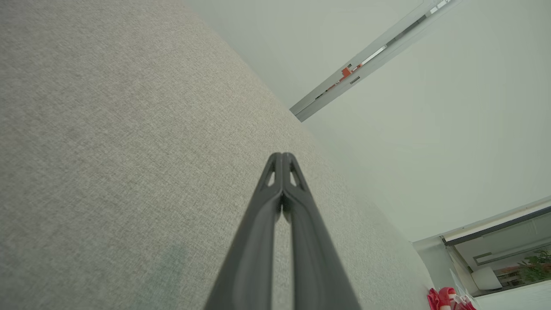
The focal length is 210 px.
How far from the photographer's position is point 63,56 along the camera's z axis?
6.12 inches

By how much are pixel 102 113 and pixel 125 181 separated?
0.189ft

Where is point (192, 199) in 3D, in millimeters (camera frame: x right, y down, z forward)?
(-68, 42, 173)

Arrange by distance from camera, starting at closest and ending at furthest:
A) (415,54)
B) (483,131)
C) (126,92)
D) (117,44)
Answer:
(126,92) < (117,44) < (415,54) < (483,131)

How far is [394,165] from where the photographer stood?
33.58 inches

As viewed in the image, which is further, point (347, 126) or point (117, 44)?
point (347, 126)

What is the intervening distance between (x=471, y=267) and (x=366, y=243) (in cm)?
499.3

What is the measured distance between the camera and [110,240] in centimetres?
12.5

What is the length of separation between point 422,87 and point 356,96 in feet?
0.678

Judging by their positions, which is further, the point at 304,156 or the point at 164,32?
the point at 304,156

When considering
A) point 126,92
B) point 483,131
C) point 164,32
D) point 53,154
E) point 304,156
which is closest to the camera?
point 53,154

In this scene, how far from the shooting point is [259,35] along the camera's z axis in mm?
650

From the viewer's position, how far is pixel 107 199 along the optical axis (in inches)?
5.26

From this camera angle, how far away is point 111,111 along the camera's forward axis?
161 mm

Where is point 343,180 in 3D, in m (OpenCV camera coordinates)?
(0.142, 0.066, 0.437)

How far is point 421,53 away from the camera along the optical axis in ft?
2.015

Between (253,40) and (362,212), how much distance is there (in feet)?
1.908

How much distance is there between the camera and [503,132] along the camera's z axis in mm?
710

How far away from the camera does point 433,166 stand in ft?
2.720

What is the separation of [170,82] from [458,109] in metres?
0.868

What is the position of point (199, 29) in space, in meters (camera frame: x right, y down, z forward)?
(-0.121, -0.192, 0.334)

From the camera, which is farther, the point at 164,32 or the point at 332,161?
the point at 332,161

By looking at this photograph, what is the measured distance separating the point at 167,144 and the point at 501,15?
868mm
